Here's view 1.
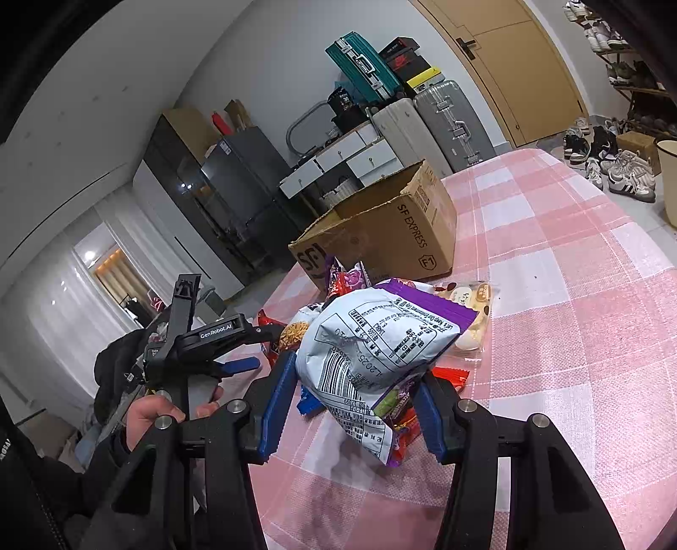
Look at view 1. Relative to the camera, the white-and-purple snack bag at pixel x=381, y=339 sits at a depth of 0.3 feet.
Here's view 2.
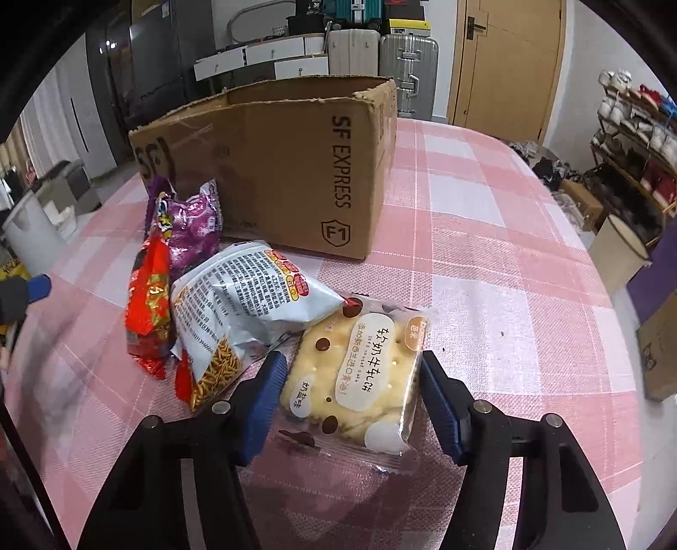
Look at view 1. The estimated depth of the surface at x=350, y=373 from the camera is 0.3 feet.
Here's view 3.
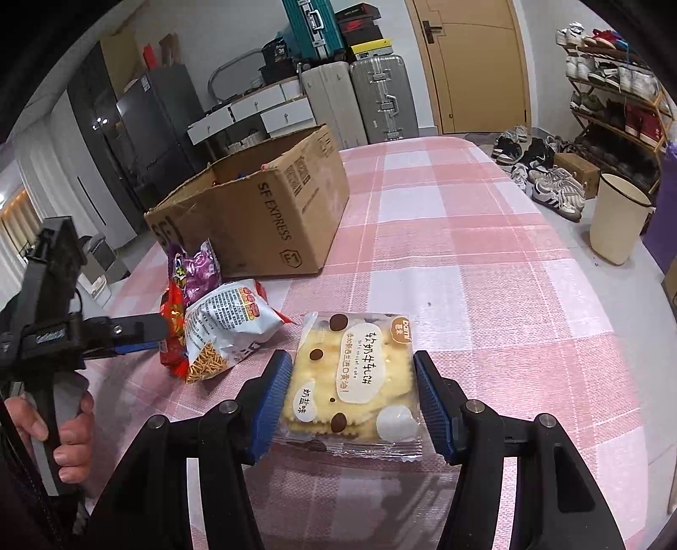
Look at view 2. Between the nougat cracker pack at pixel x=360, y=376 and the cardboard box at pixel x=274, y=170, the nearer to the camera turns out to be the nougat cracker pack.
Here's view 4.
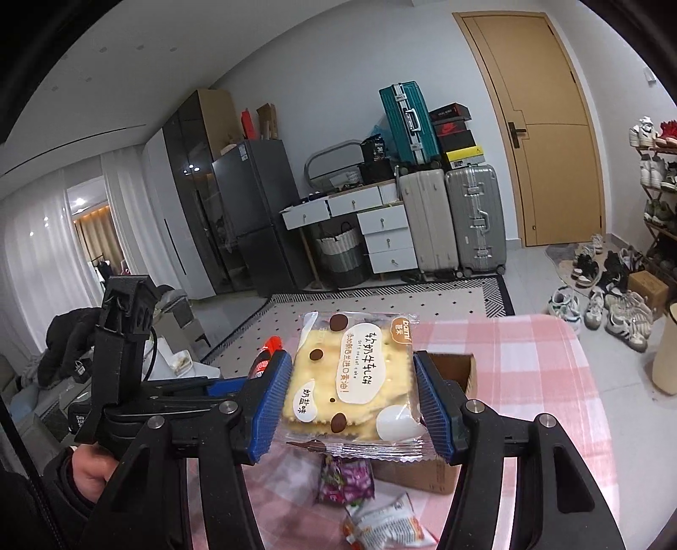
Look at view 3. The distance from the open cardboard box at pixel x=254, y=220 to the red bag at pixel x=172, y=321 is 0.4 feet.
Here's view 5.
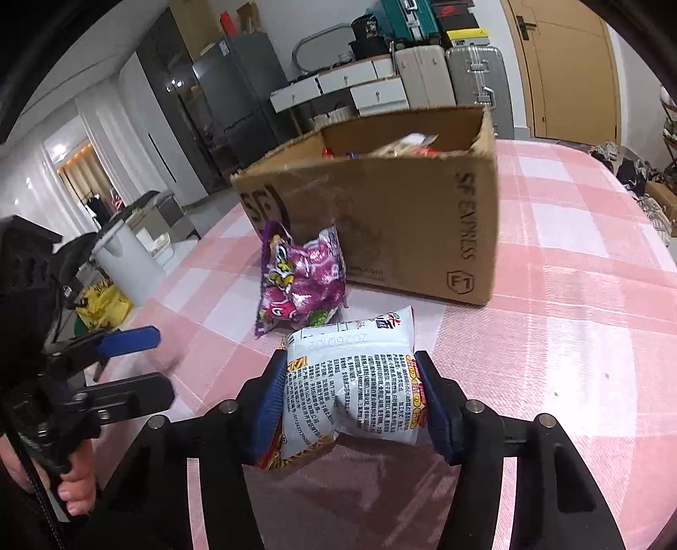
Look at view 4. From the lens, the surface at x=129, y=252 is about 10.0 feet away.
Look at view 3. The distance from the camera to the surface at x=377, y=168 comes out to 1.4 feet.
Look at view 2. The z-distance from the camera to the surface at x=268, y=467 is 0.4 feet.
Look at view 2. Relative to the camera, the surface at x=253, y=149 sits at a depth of 0.4 feet.
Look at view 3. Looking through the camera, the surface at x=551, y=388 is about 0.4 feet away.
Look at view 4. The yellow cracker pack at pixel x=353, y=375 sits 0.4 feet from the camera.
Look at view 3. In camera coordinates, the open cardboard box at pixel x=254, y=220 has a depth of 0.7 feet.
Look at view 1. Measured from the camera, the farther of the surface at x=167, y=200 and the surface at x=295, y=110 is the surface at x=167, y=200.
